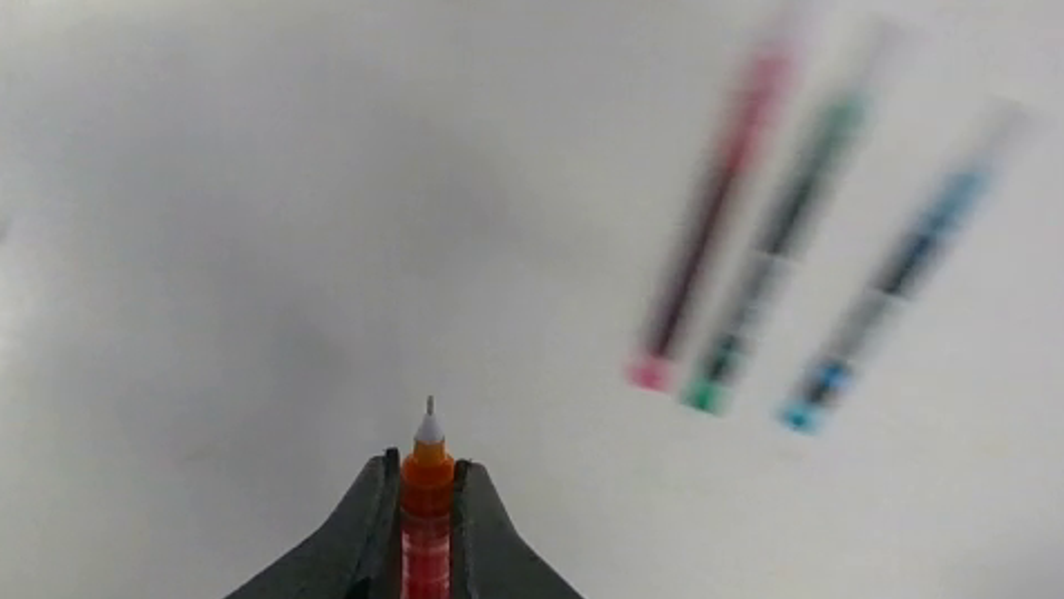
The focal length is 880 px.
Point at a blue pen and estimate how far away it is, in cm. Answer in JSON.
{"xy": [922, 246], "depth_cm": 32.5}
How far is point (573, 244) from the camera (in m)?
0.273
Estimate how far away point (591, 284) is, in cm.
28.0
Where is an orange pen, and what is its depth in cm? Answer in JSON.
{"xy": [430, 463], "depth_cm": 13.6}
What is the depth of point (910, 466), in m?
0.363
